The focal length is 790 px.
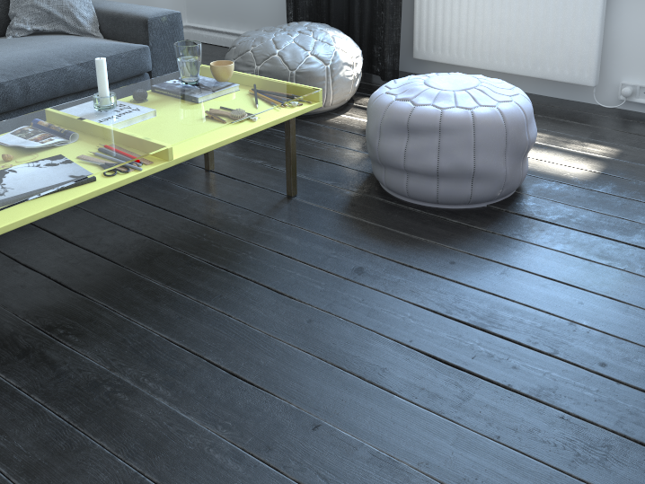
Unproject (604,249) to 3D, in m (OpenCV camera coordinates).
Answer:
(0.87, 0.02, 2.49)

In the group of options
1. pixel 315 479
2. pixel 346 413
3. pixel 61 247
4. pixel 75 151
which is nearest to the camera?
pixel 315 479

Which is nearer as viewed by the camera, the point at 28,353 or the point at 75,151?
the point at 28,353

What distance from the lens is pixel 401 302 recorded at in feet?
7.32

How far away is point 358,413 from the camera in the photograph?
183cm

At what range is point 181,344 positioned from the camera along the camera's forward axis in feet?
6.77

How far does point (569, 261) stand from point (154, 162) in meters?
1.26

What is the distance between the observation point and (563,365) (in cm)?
198

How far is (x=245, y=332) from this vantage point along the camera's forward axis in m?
2.11

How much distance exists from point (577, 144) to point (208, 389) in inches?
81.8

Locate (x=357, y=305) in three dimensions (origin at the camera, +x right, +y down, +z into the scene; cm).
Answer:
(9, 17, 222)

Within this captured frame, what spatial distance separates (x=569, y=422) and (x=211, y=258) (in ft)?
3.76

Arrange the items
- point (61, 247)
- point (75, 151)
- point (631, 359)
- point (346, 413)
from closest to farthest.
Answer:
point (346, 413) → point (631, 359) → point (61, 247) → point (75, 151)

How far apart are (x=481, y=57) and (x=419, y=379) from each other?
246 centimetres

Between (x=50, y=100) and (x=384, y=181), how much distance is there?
4.78 feet

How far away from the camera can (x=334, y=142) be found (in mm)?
3373

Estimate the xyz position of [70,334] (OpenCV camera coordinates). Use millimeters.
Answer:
(-655, 237, 2105)

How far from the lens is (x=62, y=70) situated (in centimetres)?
319

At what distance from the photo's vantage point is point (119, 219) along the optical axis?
8.90ft

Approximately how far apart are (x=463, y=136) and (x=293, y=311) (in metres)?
0.87

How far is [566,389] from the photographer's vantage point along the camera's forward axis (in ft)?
6.22

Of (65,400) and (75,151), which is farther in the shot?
(75,151)

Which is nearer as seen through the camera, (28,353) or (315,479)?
(315,479)
